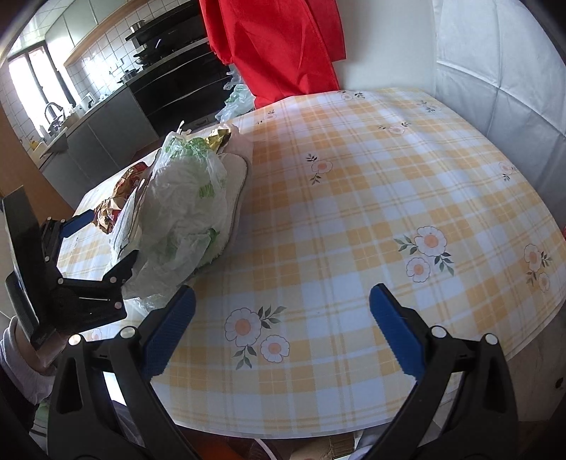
Prompt: Range to the surface at x=184, y=391? Use a full sentence.
Response: Along the camera's viewing axis, the surface at x=184, y=391 is 15.8 cm out.

Prompt: In this picture, how far from the camera is the surface at x=106, y=247? Use a full sentence.
Response: The surface at x=106, y=247 has a depth from the camera of 32.5 cm.

Prompt: What's the distance to the surface at x=238, y=230 from the camera position? Use a full sentence.
Response: Relative to the camera, the surface at x=238, y=230 sits at a depth of 26.4 cm.

Prompt: quick check: the surface at x=202, y=328 or the surface at x=343, y=165 closer to cam? Use a full sentence.
Response: Checking the surface at x=202, y=328 against the surface at x=343, y=165, the one with less depth is the surface at x=202, y=328.

Prompt: Which has the lower depth value, the surface at x=374, y=151 or the surface at x=427, y=90? Use a full sentence.
Response: Measured from the camera, the closer of the surface at x=374, y=151 and the surface at x=427, y=90 is the surface at x=374, y=151.

Prompt: distance from the surface at x=184, y=391 to the surface at x=343, y=165? Use a full sentence.
Response: A straight line from the surface at x=184, y=391 to the surface at x=343, y=165 would be 34.2 cm long.

Prompt: Measure the surface at x=202, y=328 to the surface at x=374, y=151, straight line. Use a full sentence.
Response: The estimated distance from the surface at x=374, y=151 to the surface at x=202, y=328 is 32.6 cm.

